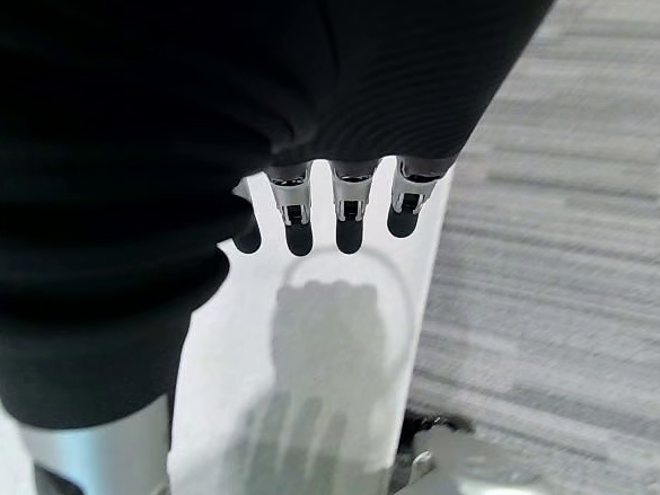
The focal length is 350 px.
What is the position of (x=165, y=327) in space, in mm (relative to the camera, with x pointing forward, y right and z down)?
(62, -29, 14)

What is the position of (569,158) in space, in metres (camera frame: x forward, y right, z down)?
(0.909, 0.595, -0.221)

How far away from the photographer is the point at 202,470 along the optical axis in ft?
0.780

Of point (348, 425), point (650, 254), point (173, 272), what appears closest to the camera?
point (173, 272)

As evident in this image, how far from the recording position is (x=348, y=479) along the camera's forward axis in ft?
0.740

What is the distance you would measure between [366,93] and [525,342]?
3.017 ft

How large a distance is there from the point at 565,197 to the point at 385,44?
1.007 m

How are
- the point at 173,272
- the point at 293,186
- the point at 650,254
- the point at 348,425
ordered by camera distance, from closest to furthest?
the point at 173,272, the point at 293,186, the point at 348,425, the point at 650,254

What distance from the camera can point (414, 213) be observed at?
15.0 centimetres

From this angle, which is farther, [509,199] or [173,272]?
[509,199]

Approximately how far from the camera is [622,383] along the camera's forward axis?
2.510 feet

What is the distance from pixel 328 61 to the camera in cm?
6.1

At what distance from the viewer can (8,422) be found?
0.263 metres

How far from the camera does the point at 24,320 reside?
49 millimetres

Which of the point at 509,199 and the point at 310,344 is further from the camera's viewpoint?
the point at 509,199

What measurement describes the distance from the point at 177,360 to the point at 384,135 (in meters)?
0.069

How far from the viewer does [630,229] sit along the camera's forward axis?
33.06 inches

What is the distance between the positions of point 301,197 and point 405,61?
8.3 cm

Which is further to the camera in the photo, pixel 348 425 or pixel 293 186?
pixel 348 425

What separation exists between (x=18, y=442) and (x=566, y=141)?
1137 mm

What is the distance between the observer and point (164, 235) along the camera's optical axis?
2.13 inches

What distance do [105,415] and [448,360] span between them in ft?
2.978

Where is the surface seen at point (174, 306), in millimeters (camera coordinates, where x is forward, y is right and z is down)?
(61, -27, 10)
